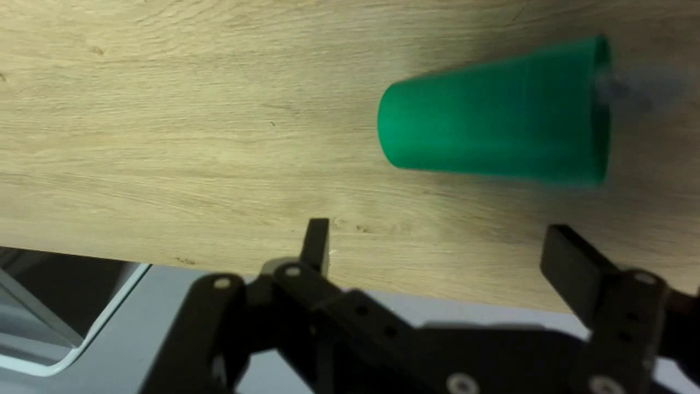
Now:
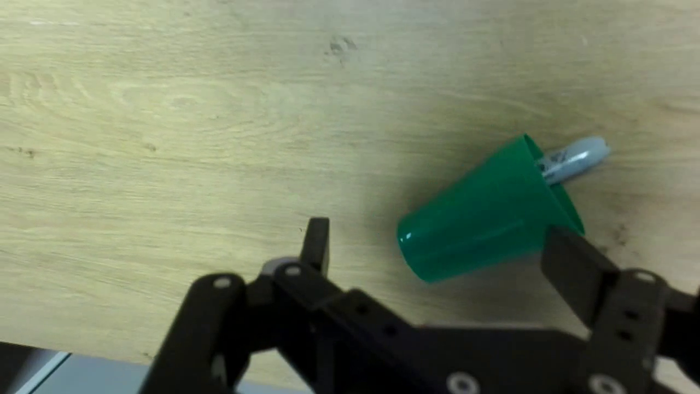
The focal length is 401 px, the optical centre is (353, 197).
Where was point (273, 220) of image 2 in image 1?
[242, 116]
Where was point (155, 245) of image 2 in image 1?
[144, 156]
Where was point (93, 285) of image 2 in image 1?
[110, 200]
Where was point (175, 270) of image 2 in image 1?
[171, 179]
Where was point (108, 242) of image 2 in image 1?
[104, 158]
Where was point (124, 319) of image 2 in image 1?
[148, 228]
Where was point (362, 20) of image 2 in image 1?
out of view
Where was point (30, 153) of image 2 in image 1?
[1, 76]
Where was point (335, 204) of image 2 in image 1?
[301, 89]
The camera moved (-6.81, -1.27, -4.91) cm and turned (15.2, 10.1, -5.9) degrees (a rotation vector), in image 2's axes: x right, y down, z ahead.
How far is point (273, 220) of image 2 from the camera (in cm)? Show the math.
In image 1: (242, 116)
Lens distortion: small
With the camera's turn undone = (242, 116) rotated by (-15.2, -10.1, 5.9) degrees = (168, 207)
Disparity in x = 168 − 273 = -105 px
Pixels from centre = 168 − 353 = -185 px
Depth = (focal length × move right − pixels from centre × move ahead) / disparity = (401 × (-6.81) − (-185) × (-4.91)) / (-105) = (-2730.81 − 908.35) / (-105) = -3639.16 / (-105) = 34.7 cm
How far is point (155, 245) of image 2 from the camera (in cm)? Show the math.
In image 1: (144, 156)
Lens distortion: small
With the camera's turn undone = (144, 156) rotated by (-15.2, -10.1, 5.9) degrees = (44, 237)
Disparity in x = 44 − 155 = -111 px
Pixels from centre = 44 − 353 = -309 px
Depth = (focal length × move right − pixels from centre × move ahead) / disparity = (401 × (-6.81) − (-309) × (-4.91)) / (-111) = (-2730.81 − 1517.19) / (-111) = -4248 / (-111) = 38.3 cm
